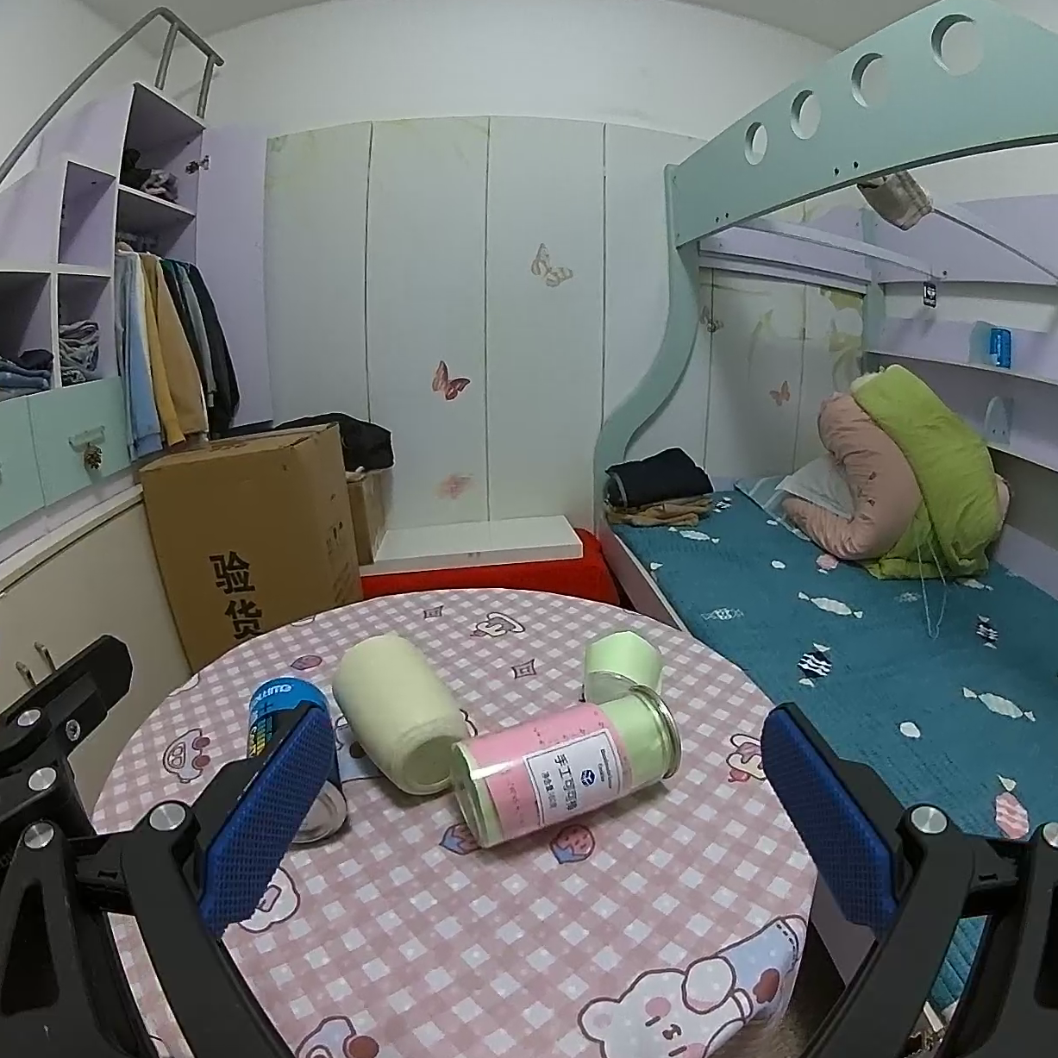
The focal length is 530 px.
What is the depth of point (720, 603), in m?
1.167
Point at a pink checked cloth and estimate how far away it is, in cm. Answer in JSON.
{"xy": [454, 929], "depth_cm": 23.6}
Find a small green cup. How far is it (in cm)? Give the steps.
Position in the image: (622, 664)
Edge pixels: (585, 672), (661, 658)
Size in the image = √((661 − 585)² + (672 − 658)²) = 77 px
Physical size ≈ 6.1 cm
Depth = focal length × physical size ÷ size in the image = 530 × 6.1 ÷ 77 = 42.0 cm
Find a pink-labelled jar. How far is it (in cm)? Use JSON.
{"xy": [567, 769], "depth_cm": 28.4}
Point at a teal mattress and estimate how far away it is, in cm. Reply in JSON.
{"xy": [887, 617], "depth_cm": 105.0}
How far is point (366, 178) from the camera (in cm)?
135.1
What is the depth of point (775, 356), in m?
1.755
